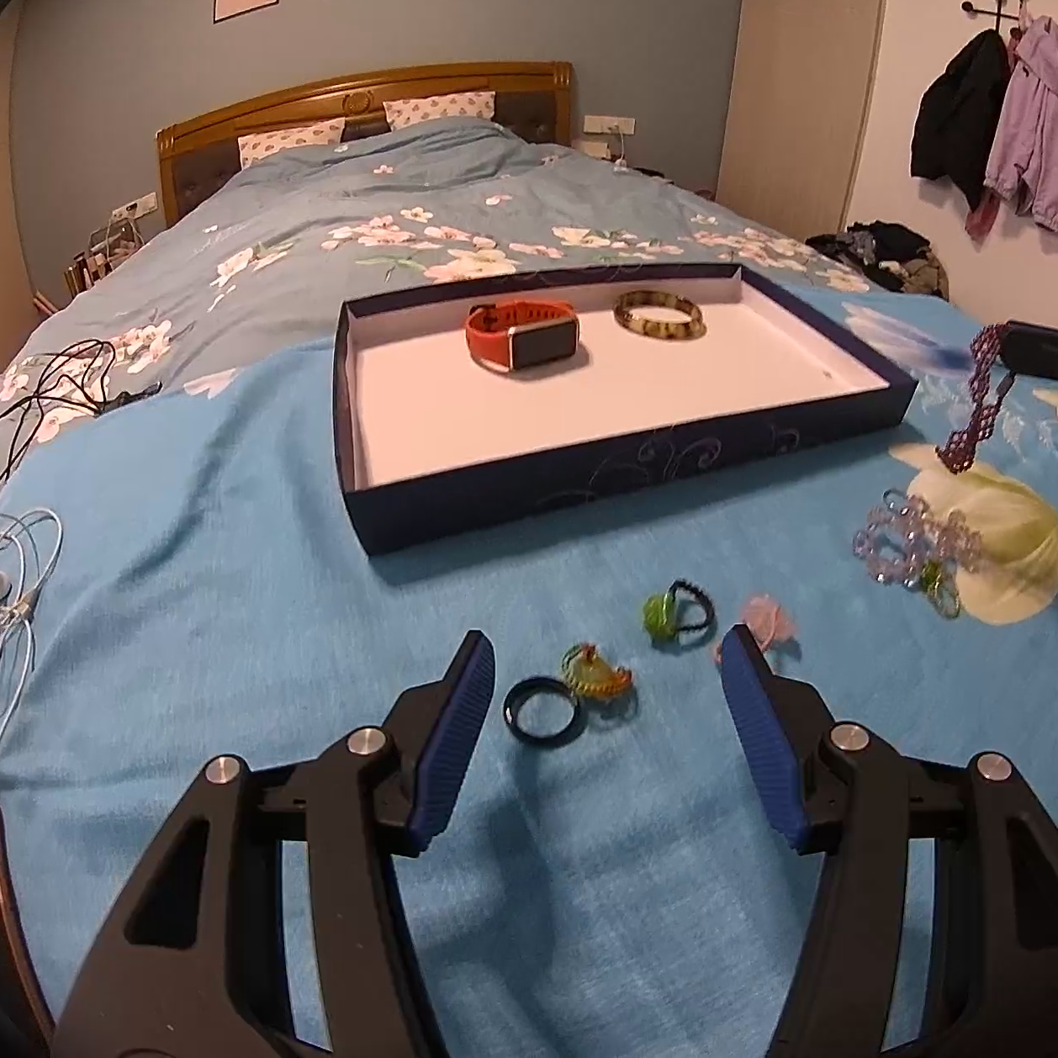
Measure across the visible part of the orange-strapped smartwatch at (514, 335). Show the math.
True size ≈ 6.3 cm
Endpoints: (467, 341), (579, 329)
Apparent size = √((579 − 467)² + (341 − 329)²) = 113 px
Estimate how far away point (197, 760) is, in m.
0.108
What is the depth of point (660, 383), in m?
0.281
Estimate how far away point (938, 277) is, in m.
1.372
